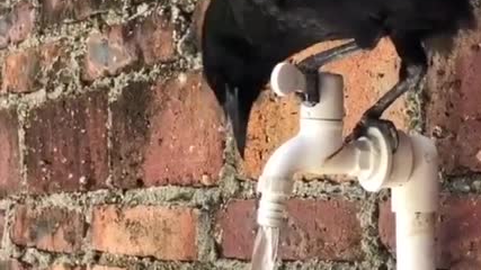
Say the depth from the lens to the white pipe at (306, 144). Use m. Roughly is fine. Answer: It's roughly 1.49 metres from the lens.
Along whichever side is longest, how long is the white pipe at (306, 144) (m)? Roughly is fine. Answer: About 0.13 metres.
